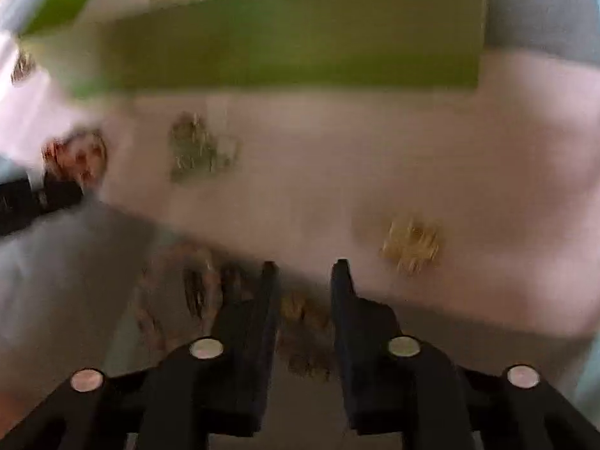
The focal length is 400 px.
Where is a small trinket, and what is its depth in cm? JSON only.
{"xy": [411, 246], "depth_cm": 15.2}
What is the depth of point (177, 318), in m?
0.170
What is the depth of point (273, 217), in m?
0.176
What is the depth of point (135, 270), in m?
0.187
